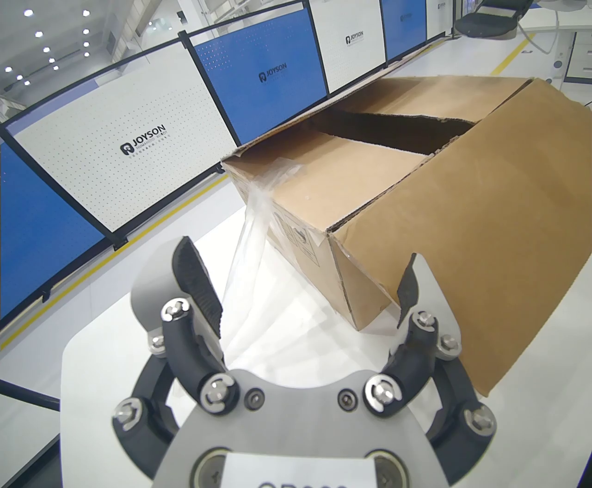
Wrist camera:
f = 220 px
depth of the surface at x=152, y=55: 1.6 metres
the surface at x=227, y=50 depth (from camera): 2.0 metres
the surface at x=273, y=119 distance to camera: 2.5 metres
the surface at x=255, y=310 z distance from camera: 0.3 metres
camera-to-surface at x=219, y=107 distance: 2.1 metres
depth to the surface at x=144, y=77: 1.6 metres
